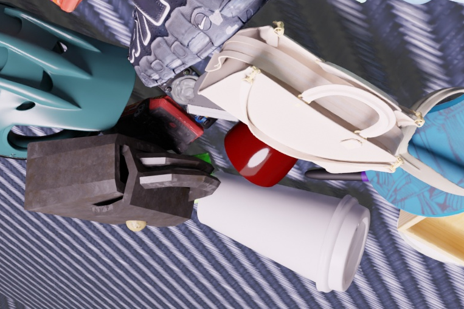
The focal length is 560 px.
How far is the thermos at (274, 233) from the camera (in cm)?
77.9
